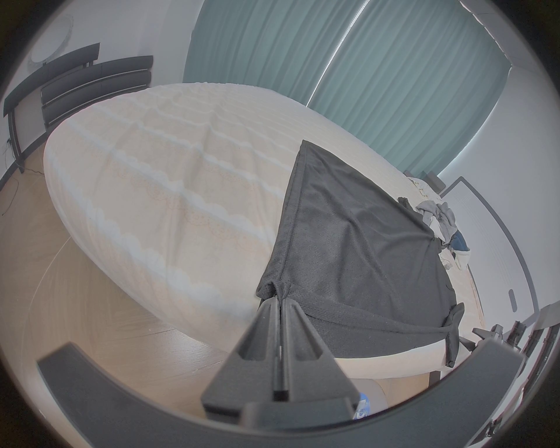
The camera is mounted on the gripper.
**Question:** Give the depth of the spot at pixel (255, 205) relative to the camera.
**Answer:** approx. 17.7 centimetres

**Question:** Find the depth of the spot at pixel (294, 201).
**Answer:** approx. 19.9 centimetres

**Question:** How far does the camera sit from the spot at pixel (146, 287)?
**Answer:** approx. 10.0 centimetres

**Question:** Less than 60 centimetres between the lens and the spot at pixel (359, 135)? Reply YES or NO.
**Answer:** NO

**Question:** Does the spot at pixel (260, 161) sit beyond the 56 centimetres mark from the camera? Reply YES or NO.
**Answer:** NO

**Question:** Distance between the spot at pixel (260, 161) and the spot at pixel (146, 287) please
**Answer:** approx. 22.6 centimetres

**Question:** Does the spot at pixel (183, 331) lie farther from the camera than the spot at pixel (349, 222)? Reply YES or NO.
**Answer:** NO

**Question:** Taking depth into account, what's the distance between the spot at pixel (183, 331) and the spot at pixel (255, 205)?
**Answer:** approx. 15.6 centimetres

